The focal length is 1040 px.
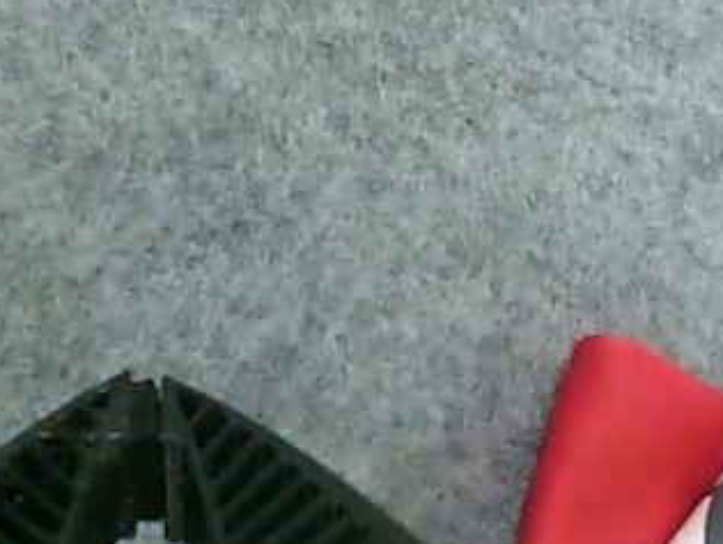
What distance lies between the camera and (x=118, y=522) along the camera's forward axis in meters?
0.12

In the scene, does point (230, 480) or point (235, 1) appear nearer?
point (230, 480)

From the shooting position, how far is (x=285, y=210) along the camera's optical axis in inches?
7.04

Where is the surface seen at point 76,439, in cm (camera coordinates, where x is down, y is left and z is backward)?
(2.0, 3.3, -11.9)

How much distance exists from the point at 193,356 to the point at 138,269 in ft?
0.06

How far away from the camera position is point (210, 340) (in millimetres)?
169

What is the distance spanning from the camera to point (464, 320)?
18.9 centimetres

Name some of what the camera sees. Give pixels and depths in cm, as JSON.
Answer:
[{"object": "red shirt", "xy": [634, 467], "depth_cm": 18.1}]

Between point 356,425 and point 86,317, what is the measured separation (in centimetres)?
4.9

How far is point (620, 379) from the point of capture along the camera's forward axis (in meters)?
0.18

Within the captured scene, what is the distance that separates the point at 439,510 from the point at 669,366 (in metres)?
0.05

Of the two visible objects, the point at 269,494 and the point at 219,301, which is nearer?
the point at 269,494

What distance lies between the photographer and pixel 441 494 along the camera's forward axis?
0.18 meters

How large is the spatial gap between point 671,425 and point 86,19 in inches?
4.75

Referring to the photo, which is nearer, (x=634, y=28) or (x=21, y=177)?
(x=21, y=177)

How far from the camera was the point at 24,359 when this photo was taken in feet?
0.51

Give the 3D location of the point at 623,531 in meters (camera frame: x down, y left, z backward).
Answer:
(0.042, -0.042, -0.178)

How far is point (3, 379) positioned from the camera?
6.05 inches
